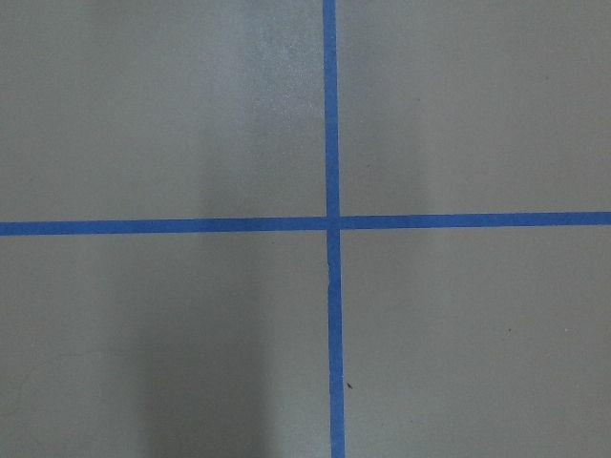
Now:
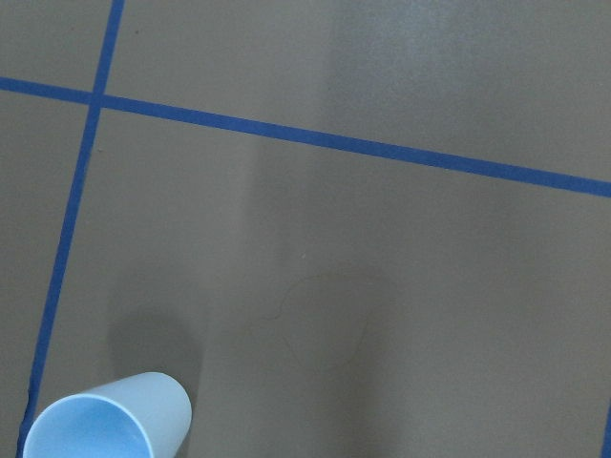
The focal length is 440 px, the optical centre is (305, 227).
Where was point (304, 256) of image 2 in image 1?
[37, 343]
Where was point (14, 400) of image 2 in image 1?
out of view
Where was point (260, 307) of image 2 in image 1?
[2, 404]
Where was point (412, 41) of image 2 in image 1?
[106, 122]
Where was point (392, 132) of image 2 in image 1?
[102, 208]
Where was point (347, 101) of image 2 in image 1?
[55, 187]
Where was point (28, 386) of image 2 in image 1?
out of view
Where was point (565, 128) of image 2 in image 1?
[254, 176]
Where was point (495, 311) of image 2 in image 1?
[225, 353]
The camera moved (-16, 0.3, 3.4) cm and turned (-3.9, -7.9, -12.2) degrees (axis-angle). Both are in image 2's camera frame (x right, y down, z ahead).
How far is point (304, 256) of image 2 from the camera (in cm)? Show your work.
Match in image 1: (37, 343)
Lens distortion: small
With the camera's turn undone = (37, 343) rotated by (3.9, 7.9, 12.2) degrees = (103, 257)
Disparity in x = 103 − 304 = -201 px
Pixels from centre = 103 − 305 = -202 px
Depth = (focal length × move right − pixels from centre × move ahead) ÷ disparity = (440 × (-16) − (-202) × 3.4) ÷ (-201) = (-7040 − (-686.8)) ÷ (-201) = -6353.2 ÷ (-201) = 31.6 cm
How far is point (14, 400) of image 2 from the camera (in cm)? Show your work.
Match in image 1: out of view, so can't triangulate
Estimated depth ≈ 33.7 cm
